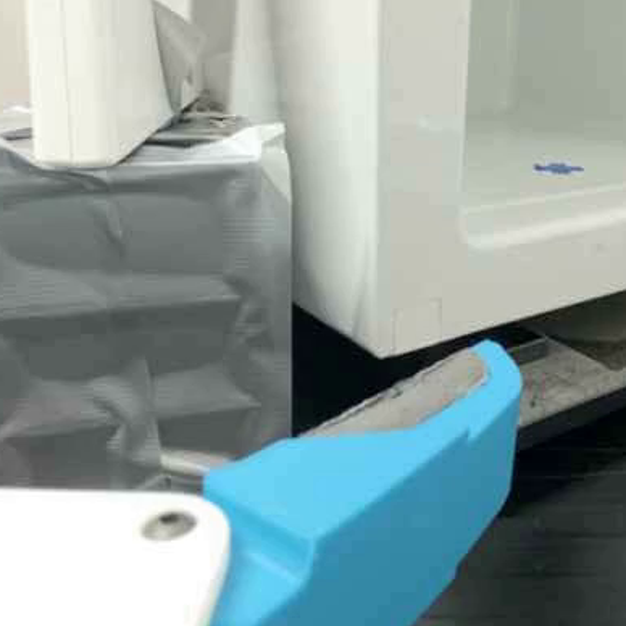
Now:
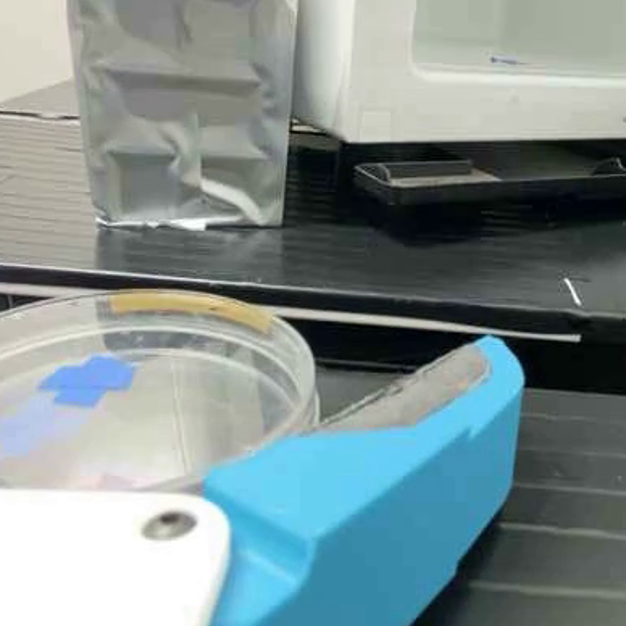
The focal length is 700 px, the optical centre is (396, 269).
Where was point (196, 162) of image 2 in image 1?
[149, 428]
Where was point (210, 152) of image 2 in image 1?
[171, 411]
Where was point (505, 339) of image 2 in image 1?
out of view
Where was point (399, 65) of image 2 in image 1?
[444, 237]
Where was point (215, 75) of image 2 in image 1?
[169, 301]
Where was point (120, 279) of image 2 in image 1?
out of view
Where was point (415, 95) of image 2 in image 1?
[469, 273]
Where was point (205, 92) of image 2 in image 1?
[156, 329]
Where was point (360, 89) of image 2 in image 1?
[392, 282]
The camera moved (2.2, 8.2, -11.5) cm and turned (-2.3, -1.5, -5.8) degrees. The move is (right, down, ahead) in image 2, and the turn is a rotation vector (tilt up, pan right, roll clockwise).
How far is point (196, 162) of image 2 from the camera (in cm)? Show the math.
In image 1: (149, 428)
Lens distortion: small
Without the rotation = (149, 428) rotated by (2.3, 1.5, 5.8) degrees = (158, 373)
Parallax in y = 373 - 162 = 211 px
Pixels from centre = 373 - 269 = 104 px
Depth = (focal length * move down - pixels from centre * move ahead) / parallax = (700 * 8.2 - 104 * (-11.5)) / 211 = (5740 - (-1196)) / 211 = 6936 / 211 = 32.9 cm
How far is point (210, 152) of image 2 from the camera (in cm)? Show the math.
In image 1: (171, 411)
Lens distortion: small
Without the rotation = (171, 411) rotated by (2.3, 1.5, 5.8) degrees = (181, 359)
Parallax in y = 359 - 152 = 207 px
Pixels from centre = 359 - 269 = 90 px
Depth = (focal length * move down - pixels from centre * move ahead) / parallax = (700 * 8.2 - 90 * (-11.5)) / 207 = (5740 - (-1035)) / 207 = 6775 / 207 = 32.7 cm
